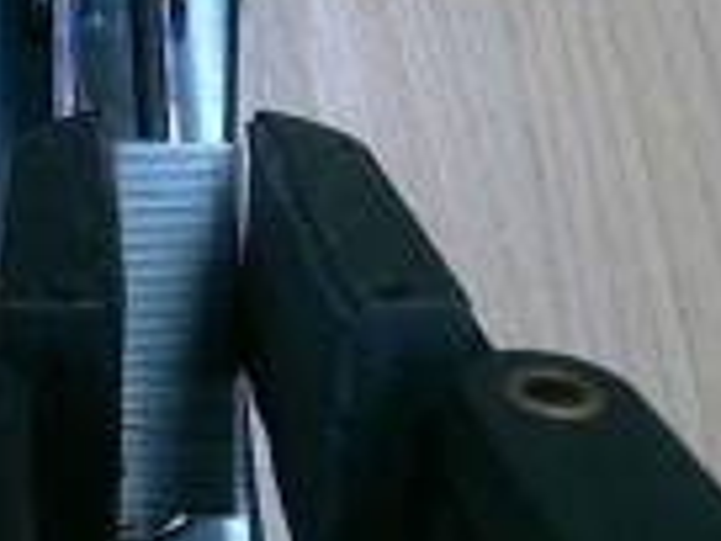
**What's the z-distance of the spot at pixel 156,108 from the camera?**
0.157 metres

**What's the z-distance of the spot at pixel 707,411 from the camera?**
0.209 metres

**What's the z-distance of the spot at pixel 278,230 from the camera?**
0.092 metres

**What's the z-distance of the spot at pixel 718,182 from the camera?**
0.223 metres

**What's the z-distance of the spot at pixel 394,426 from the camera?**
0.080 metres

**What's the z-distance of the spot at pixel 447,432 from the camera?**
0.078 metres

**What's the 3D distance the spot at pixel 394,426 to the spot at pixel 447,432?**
0.004 metres

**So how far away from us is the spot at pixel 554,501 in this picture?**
0.067 metres

